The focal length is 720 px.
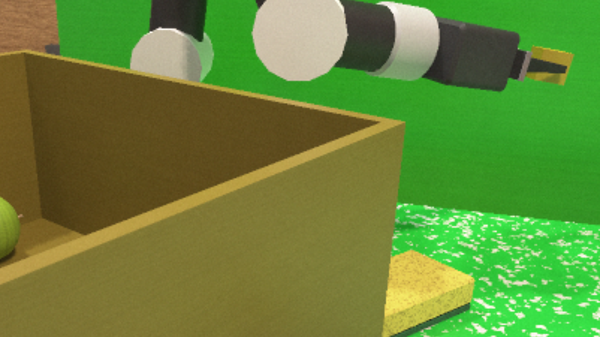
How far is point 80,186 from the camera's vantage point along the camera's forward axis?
66.6 cm

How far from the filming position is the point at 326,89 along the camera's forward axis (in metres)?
0.946

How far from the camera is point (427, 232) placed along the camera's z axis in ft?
2.411

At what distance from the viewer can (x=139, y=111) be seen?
1.944ft

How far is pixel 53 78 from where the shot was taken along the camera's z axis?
650 millimetres

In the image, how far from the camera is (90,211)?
0.666 m

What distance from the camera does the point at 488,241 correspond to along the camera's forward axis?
720 mm

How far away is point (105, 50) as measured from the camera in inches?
39.10

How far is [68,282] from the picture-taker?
26.1cm
